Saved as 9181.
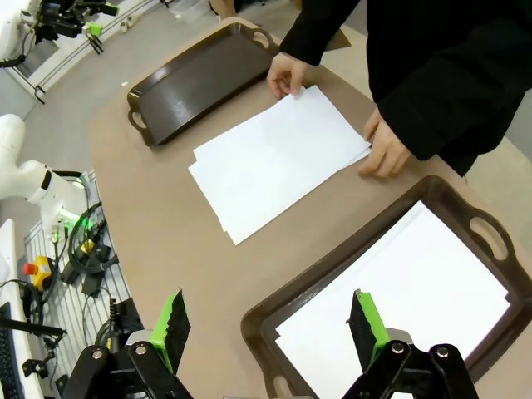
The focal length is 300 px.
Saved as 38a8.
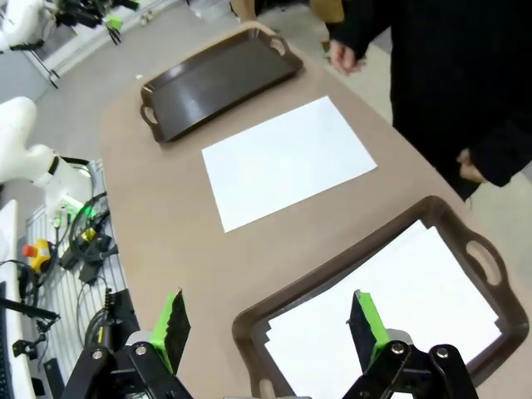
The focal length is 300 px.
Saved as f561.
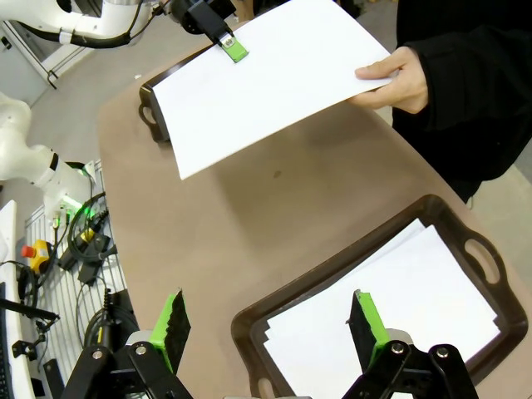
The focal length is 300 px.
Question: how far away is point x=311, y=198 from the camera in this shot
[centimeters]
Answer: Roughly 51 centimeters.

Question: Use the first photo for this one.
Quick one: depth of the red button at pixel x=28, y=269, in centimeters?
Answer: Roughly 68 centimeters.

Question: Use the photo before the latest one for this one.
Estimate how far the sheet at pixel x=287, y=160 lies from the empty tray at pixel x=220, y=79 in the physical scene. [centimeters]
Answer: Roughly 33 centimeters.

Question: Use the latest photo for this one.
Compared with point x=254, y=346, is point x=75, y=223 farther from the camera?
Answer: Yes.

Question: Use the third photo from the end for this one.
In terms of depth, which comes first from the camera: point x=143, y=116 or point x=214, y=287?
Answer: Point x=214, y=287.

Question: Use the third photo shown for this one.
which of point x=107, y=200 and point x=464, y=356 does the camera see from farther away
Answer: Point x=107, y=200.

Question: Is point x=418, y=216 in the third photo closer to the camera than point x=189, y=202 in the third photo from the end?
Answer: Yes.

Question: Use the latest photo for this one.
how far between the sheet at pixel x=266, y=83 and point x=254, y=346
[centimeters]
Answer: Roughly 37 centimeters.

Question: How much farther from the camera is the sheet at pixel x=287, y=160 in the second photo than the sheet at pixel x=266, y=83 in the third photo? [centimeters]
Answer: 20 centimeters.

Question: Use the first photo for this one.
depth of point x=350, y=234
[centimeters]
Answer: Roughly 45 centimeters.

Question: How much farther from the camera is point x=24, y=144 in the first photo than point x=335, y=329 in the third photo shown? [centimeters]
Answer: 243 centimeters.

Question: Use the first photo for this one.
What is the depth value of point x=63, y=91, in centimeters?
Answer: Roughly 304 centimeters.

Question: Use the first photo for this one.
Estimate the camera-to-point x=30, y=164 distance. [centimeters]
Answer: Roughly 64 centimeters.

